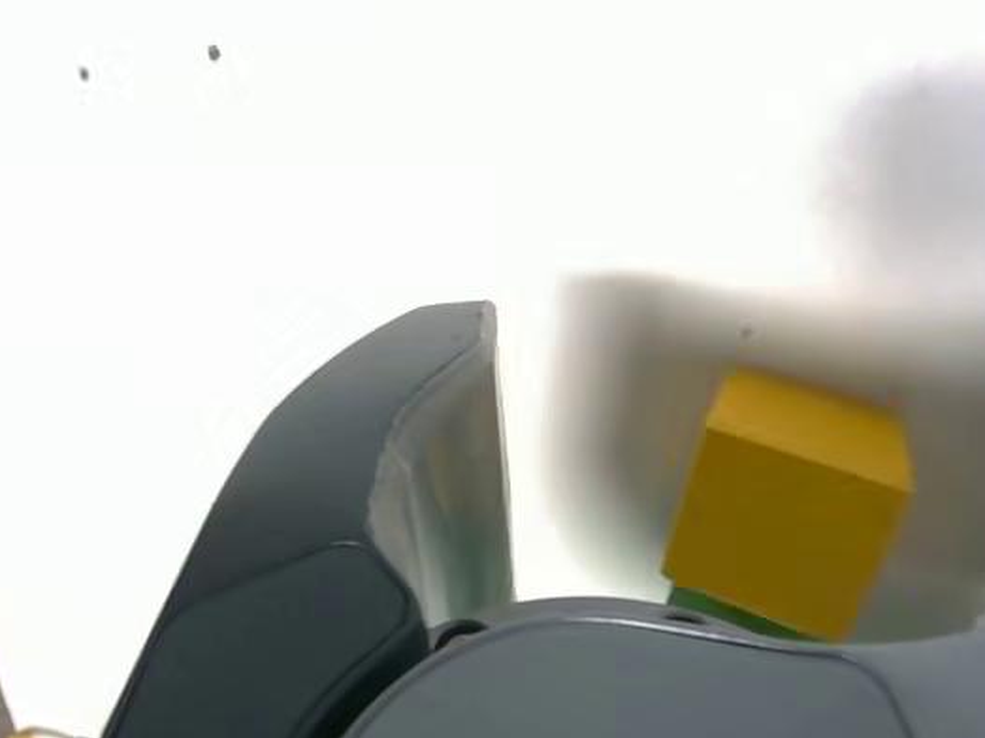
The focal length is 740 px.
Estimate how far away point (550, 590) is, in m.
0.237
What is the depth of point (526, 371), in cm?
21.3
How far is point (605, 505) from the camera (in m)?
0.217
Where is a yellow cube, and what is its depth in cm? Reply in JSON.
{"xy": [793, 499], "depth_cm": 15.1}
